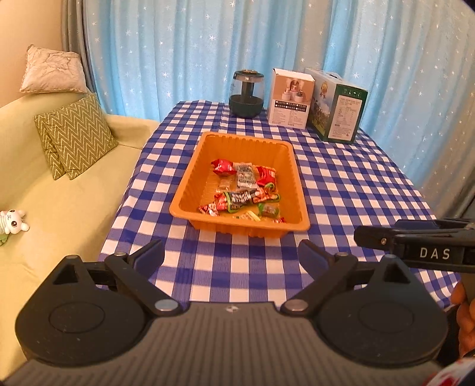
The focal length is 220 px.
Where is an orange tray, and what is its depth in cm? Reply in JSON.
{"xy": [196, 188], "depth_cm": 42.0}
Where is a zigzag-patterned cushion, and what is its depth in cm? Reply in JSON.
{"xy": [80, 133], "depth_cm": 94.0}
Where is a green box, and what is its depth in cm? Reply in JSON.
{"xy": [337, 105], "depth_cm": 59.3}
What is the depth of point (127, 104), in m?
1.21
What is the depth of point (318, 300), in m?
0.06
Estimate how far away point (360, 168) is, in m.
0.57
